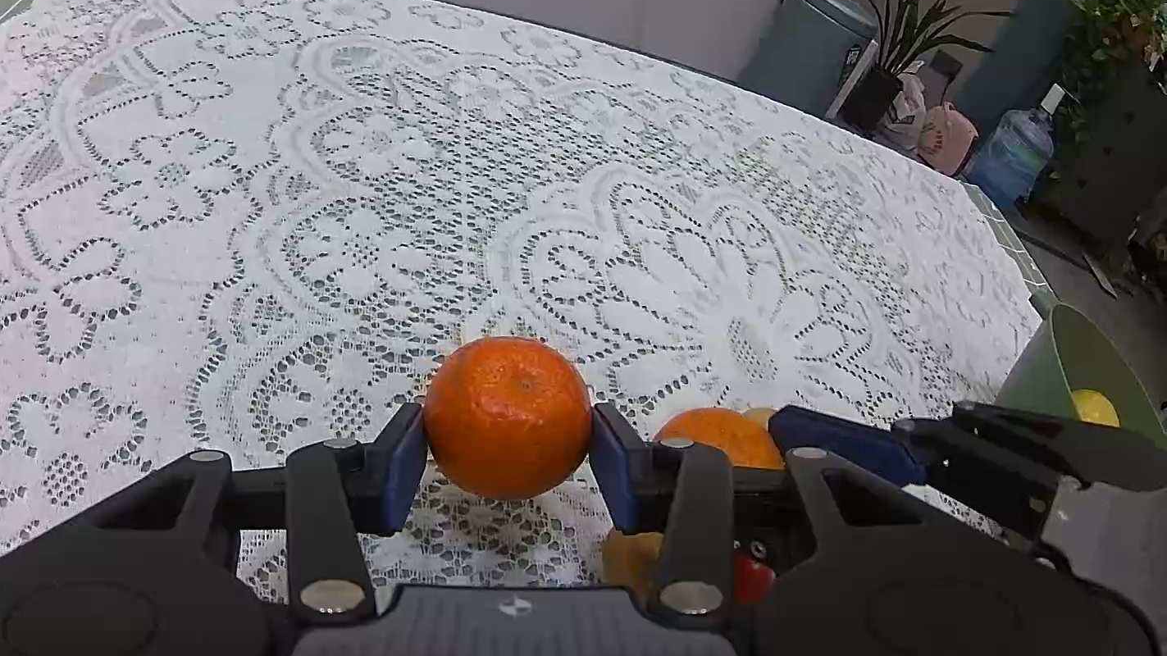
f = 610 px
What's the straight distance from the small orange near (508, 415) over to the green bowl near (1037, 378)? No need to be exact. -> 29 centimeters
Estimate the small orange near (508, 415)'s real width, not how big it looks in the image. No need to be exact. -> 4 centimeters
Which of the green bowl and the small orange near (508, 415) is the camera farther from? -> the green bowl
